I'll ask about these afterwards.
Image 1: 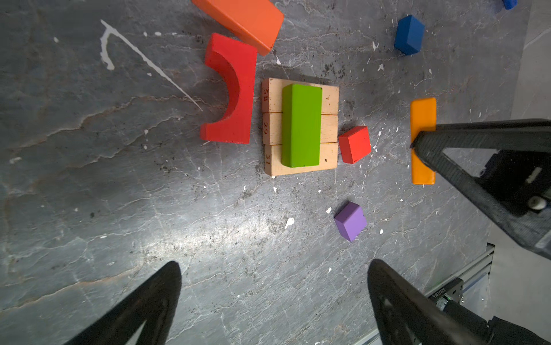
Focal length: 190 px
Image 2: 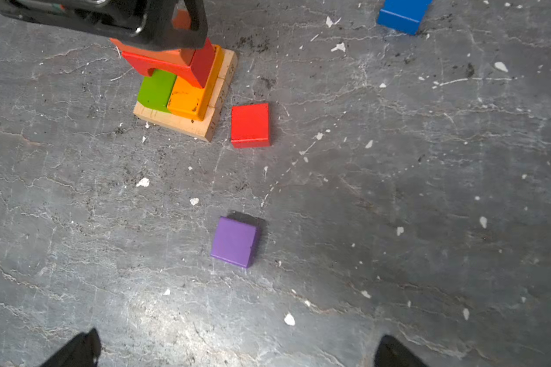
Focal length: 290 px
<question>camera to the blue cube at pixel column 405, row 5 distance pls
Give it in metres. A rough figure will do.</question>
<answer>The z-distance from the camera to the blue cube at pixel column 405, row 5 is 0.22m.</answer>
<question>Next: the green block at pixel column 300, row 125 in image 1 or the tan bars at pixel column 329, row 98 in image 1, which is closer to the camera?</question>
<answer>Between the green block at pixel column 300, row 125 in image 1 and the tan bars at pixel column 329, row 98 in image 1, the one more in the foreground is the green block.</answer>
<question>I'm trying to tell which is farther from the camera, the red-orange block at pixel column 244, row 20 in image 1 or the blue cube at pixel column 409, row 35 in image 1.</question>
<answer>Of the red-orange block at pixel column 244, row 20 in image 1 and the blue cube at pixel column 409, row 35 in image 1, the camera is farther from the blue cube.</answer>
